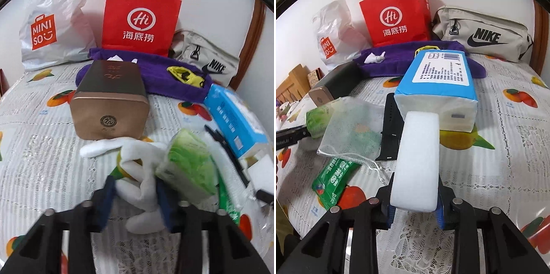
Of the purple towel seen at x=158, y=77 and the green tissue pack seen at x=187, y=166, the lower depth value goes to the green tissue pack.
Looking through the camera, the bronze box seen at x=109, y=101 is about 117 mm away.
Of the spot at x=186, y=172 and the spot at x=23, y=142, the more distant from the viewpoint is the spot at x=23, y=142.
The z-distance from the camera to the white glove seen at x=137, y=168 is 118 mm.
